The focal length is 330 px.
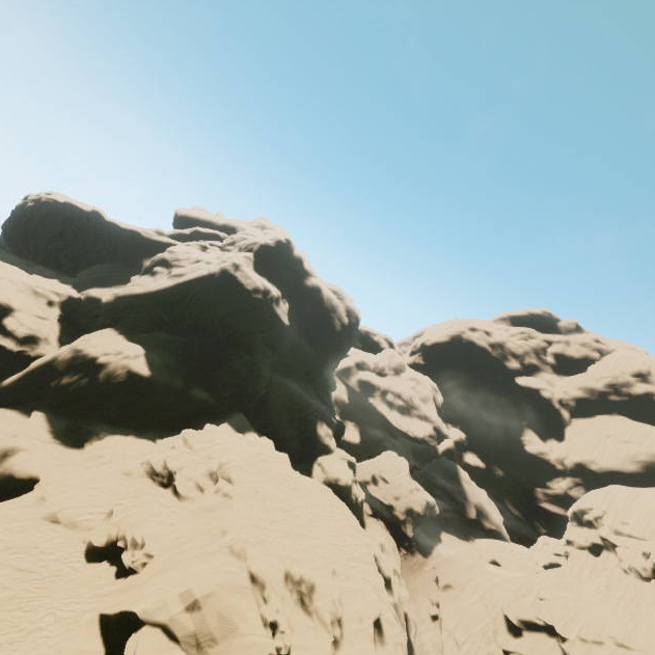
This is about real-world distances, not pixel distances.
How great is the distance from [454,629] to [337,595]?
25817 millimetres

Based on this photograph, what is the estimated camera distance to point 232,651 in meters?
17.6

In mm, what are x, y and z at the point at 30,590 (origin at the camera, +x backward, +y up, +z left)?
(-16759, -13257, 14992)

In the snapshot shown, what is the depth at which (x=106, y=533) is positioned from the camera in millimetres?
21274

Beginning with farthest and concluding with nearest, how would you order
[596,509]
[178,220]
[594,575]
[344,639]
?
[178,220] → [596,509] → [594,575] → [344,639]

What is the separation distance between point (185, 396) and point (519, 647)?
46844mm

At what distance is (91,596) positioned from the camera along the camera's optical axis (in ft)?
57.8

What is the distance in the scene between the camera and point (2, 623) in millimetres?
14861

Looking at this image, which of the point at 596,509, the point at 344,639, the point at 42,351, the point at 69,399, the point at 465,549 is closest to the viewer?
the point at 344,639

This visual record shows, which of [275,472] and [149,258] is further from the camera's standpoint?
[149,258]

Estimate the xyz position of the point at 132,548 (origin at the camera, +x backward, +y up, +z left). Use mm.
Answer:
(-20490, -13648, 12054)

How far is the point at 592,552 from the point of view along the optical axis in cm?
5102

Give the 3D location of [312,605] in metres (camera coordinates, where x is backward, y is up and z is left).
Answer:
(-24.05, -20.17, 1.07)

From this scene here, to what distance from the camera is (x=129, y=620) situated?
16830 mm

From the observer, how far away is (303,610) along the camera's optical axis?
2339 centimetres

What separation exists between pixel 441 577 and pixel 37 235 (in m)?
81.0

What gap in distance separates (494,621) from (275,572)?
1437 inches

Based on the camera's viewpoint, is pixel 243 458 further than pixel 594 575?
No

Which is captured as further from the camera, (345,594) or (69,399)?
(69,399)

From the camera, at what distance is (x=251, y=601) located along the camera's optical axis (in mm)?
20133

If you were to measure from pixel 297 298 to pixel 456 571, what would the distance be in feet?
168

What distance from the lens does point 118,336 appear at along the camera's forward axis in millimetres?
39150

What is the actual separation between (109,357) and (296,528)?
25.6m
